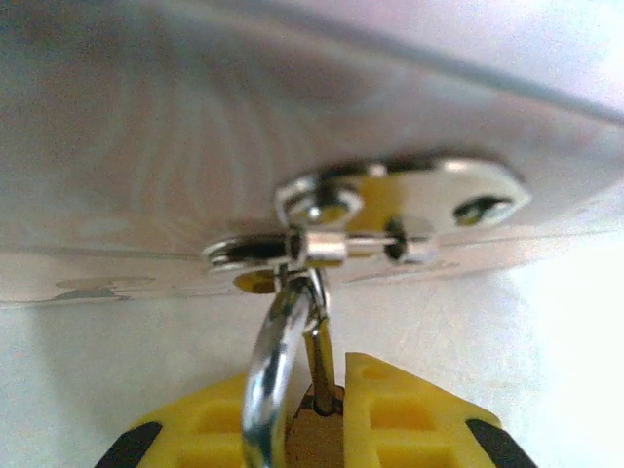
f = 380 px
Between point (40, 422) and point (546, 346), the one more in the foreground is point (40, 422).
Of point (558, 397) and point (165, 340), the one in front from the camera's view is point (165, 340).
The Euclidean distance from point (27, 354) to point (558, 397) measures 17.0 cm.
Between point (27, 354) and point (247, 326), the greater distance from the camera belongs to point (247, 326).
The 3D distance between point (247, 326) and point (165, 340) comes to 2.0 cm.
In camera coordinates, point (559, 421) has a depth of 14.0 cm.
